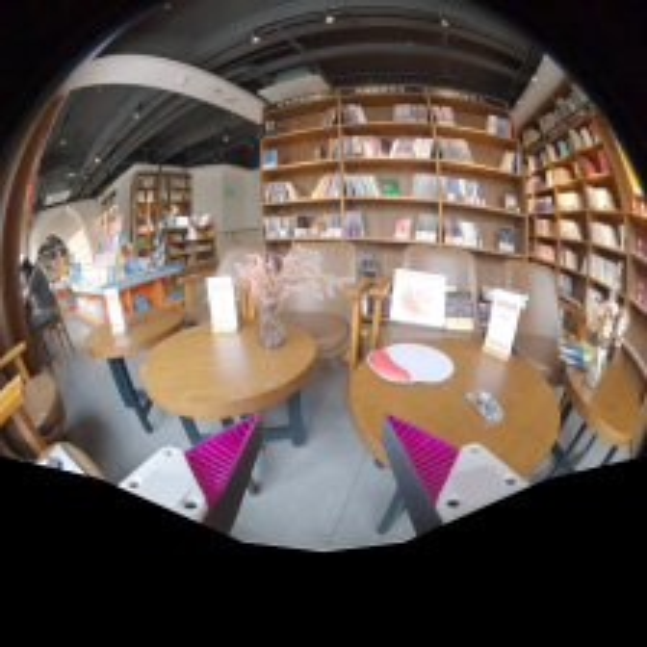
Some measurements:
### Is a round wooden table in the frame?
Yes

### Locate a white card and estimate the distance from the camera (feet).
(223, 301), 3.0ft

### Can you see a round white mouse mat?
Yes

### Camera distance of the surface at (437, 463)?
Its depth is about 0.3ft.

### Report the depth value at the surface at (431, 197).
Close to 6.2ft.

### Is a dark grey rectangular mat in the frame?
No

